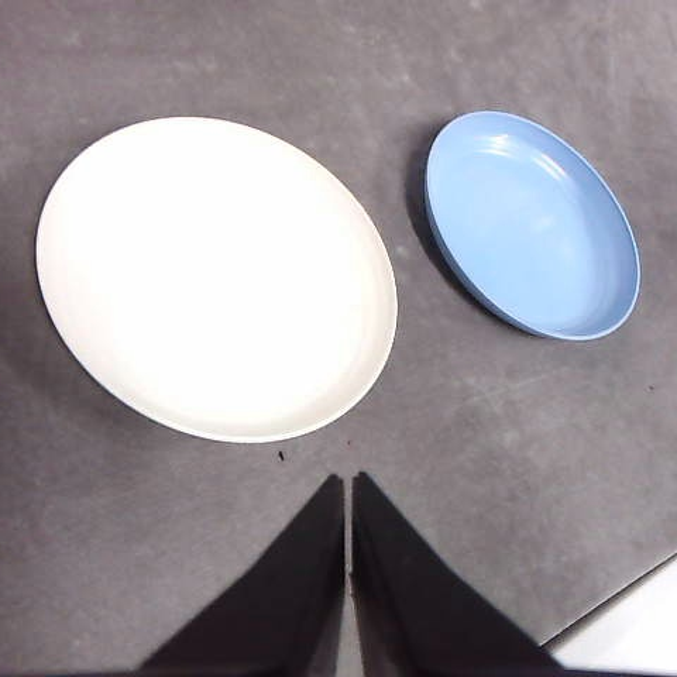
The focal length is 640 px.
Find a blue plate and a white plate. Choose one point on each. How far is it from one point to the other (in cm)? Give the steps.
Blue plate: pixel (532, 224), depth ≈ 51.8 cm
White plate: pixel (215, 277), depth ≈ 37.1 cm
Offset across the image ≈ 23.2 cm
Depth offset = 51.8 − 37.1 = 14.7 cm
Straight-line distance = √(offset across the image² + depth offset²) = √(23.2² + 14.7²) = 27.5 cm
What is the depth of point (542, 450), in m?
0.43
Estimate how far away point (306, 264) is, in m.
0.40
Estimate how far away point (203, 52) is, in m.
0.44
